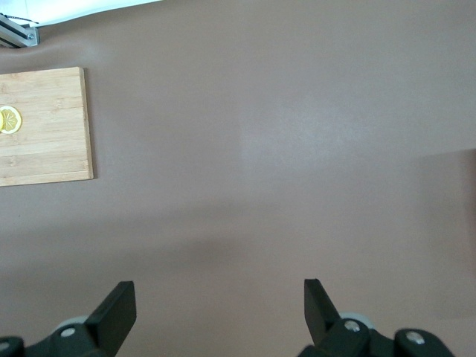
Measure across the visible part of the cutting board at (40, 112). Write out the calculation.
Actual size ≈ 23.4 cm
Opposite edges: (37, 71), (46, 181)
Size in the image = √((46 − 37)² + (181 − 71)²) = 110 px
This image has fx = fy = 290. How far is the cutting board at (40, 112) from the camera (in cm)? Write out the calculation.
Distance = focal length × actual size ÷ size in the image = 290 × 23.4 ÷ 110 = 61.7 cm
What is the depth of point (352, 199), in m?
0.587
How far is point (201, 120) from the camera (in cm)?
60.2
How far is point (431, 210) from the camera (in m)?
0.576
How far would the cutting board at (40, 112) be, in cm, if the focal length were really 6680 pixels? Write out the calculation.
Distance = focal length × actual size ÷ size in the image = 6680 × 23.4 ÷ 110 = 1421.0 cm
